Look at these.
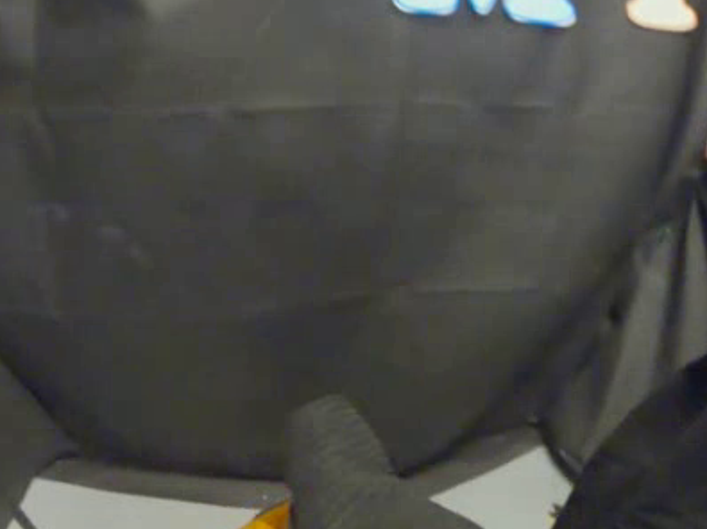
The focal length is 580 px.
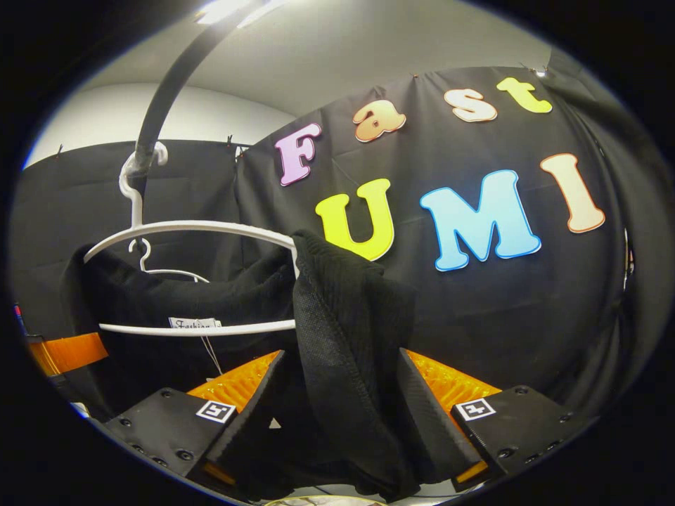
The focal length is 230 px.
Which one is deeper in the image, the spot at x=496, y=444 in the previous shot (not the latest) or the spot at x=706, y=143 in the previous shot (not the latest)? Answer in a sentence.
The spot at x=496, y=444 in the previous shot (not the latest) is farther.
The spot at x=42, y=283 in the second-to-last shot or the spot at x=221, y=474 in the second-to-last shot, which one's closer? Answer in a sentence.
That would be the spot at x=42, y=283 in the second-to-last shot.
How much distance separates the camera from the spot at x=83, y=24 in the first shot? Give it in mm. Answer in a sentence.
Its depth is about 710mm.
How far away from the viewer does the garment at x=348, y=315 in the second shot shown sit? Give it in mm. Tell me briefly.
About 121mm.
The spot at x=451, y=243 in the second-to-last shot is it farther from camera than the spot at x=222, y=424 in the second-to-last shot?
No
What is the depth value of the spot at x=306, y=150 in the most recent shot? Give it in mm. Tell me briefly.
About 990mm from the camera.
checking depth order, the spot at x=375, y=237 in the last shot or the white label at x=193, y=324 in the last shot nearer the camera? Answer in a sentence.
Pretty sure it's the white label at x=193, y=324 in the last shot.
